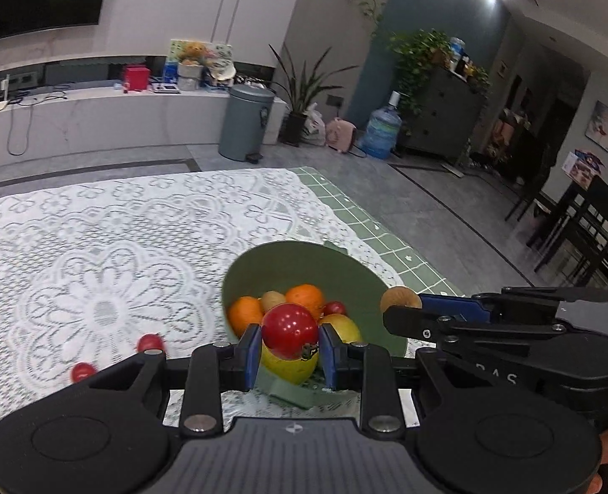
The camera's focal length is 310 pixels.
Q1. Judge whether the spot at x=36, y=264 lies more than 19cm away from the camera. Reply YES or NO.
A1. YES

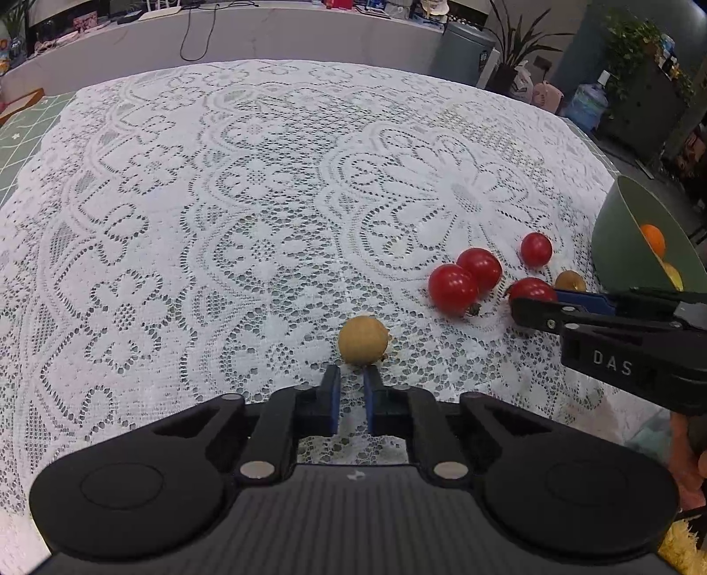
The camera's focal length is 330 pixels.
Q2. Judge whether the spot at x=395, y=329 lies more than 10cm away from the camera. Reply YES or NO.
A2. YES

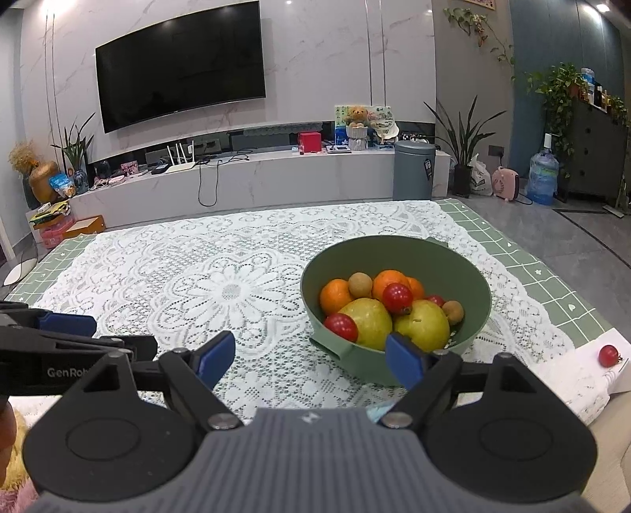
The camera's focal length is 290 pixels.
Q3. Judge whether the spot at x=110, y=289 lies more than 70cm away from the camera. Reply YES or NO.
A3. NO

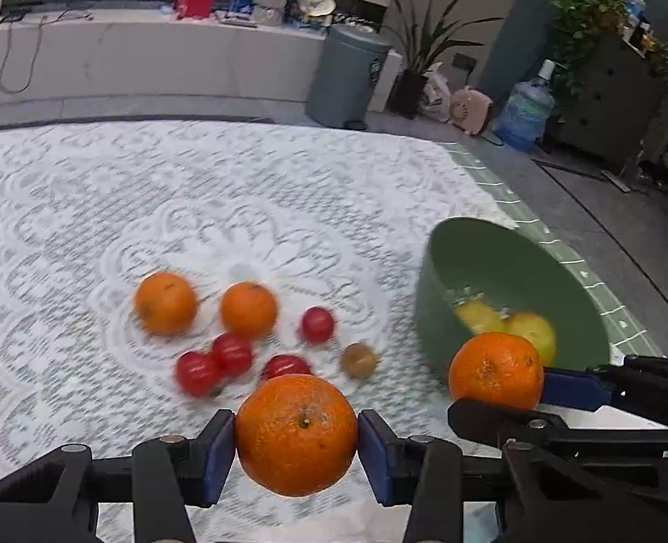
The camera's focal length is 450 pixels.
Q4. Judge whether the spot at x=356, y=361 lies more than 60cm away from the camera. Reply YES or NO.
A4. NO

